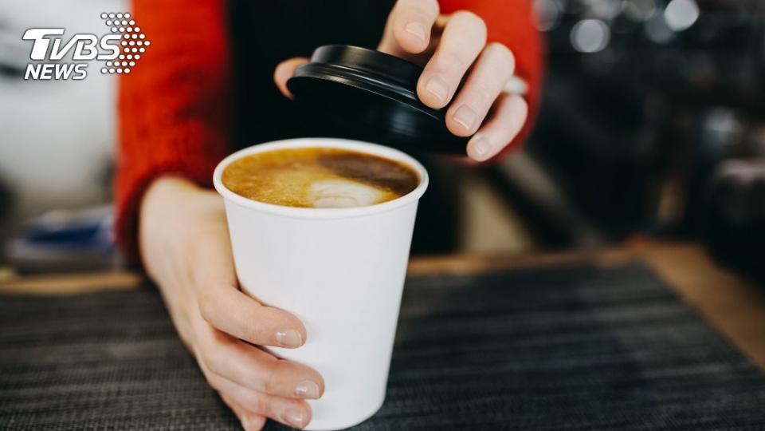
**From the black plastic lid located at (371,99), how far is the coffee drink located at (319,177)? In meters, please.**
0.043

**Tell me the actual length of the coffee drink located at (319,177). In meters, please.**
0.086

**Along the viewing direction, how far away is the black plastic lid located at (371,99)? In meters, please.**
0.337

